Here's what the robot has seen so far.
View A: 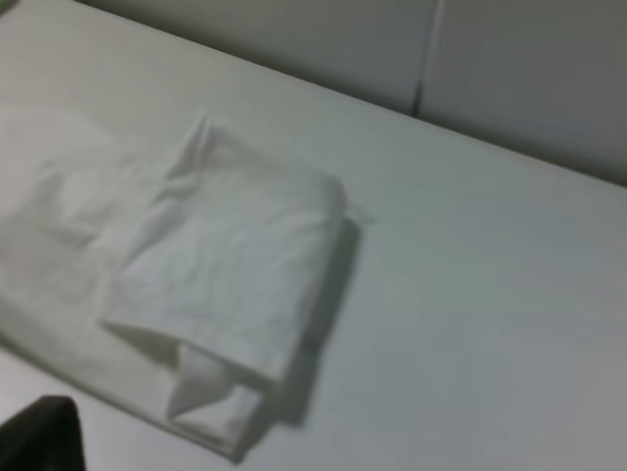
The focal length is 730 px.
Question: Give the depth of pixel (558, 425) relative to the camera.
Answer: Roughly 48.3cm.

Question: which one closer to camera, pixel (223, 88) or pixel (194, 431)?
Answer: Pixel (194, 431) is closer.

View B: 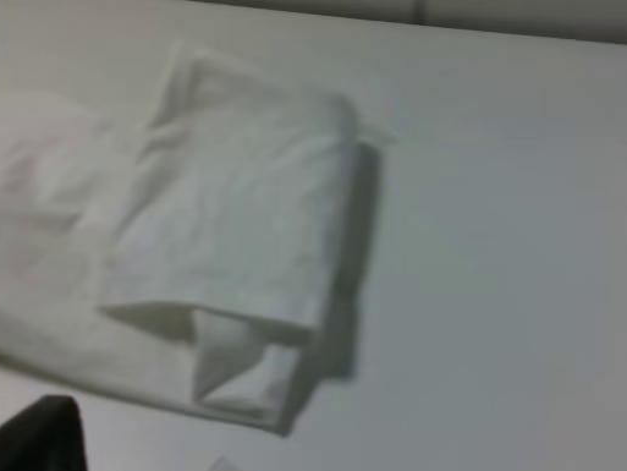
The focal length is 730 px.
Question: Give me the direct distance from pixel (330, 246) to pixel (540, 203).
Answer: Best guess: 13.7cm.

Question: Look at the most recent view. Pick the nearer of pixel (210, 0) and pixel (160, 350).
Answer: Pixel (160, 350) is closer.

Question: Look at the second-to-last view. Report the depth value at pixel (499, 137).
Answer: It's roughly 72.3cm from the lens.

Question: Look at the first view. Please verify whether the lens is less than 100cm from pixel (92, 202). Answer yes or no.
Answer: Yes.

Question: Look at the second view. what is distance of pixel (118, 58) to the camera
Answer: Roughly 61.1cm.

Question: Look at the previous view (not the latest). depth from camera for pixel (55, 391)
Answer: About 47.2cm.

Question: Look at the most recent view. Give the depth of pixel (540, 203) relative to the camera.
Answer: Maybe 46.3cm.

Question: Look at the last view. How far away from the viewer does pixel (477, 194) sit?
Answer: About 47.2cm from the camera.

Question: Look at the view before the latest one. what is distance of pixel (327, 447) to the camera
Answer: Depth: 44.9cm.

